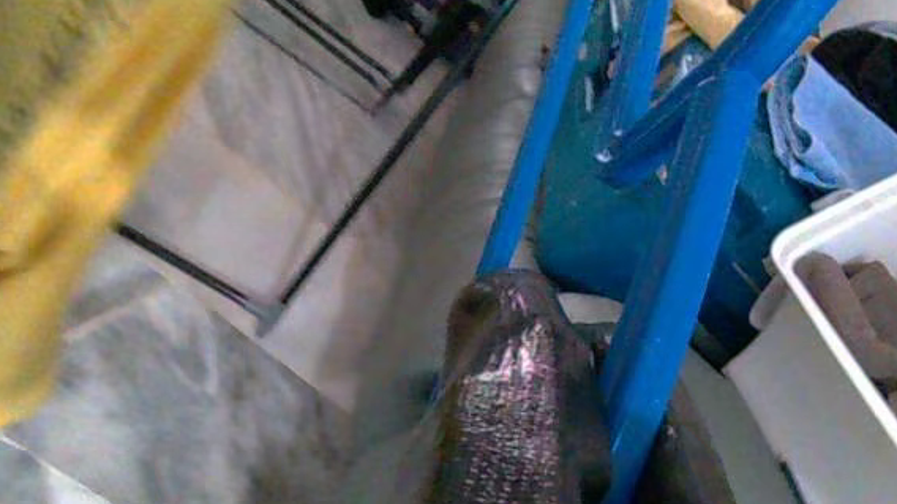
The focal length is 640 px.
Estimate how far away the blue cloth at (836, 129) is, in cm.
60.2
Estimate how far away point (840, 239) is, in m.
0.50
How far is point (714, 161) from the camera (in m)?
0.07
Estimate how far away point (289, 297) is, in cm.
85.8
